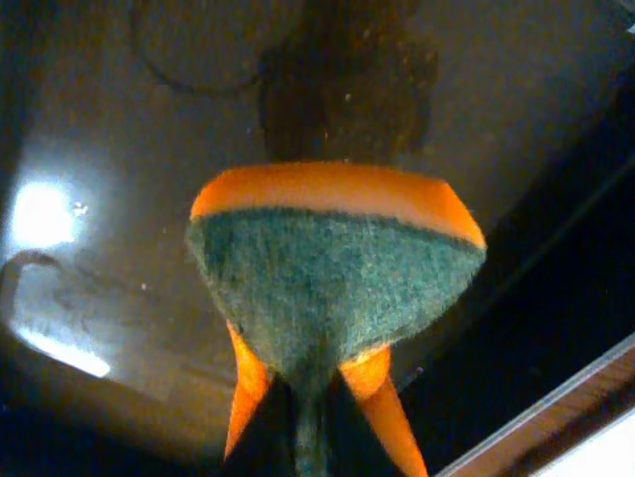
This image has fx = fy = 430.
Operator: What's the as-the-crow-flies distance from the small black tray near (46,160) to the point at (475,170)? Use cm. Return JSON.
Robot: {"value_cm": 14.9}
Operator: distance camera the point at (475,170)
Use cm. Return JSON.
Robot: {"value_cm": 14.3}
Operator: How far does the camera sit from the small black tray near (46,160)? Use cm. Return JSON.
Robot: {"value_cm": 15.1}
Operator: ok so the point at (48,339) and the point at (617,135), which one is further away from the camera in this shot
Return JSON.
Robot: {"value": "point at (48,339)"}
